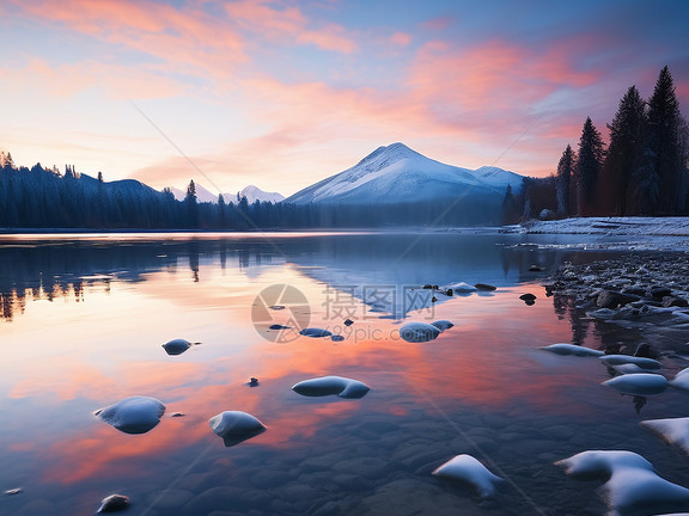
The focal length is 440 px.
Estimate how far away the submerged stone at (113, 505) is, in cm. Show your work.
Edge pixels: (98, 507), (130, 503)
True size ≈ 23.4 cm
Size in the image = √((130 − 98)² + (507 − 503)²) = 32 px
Depth = focal length × true size / size in the image = 440 × 23.4 / 32 = 321.8 cm
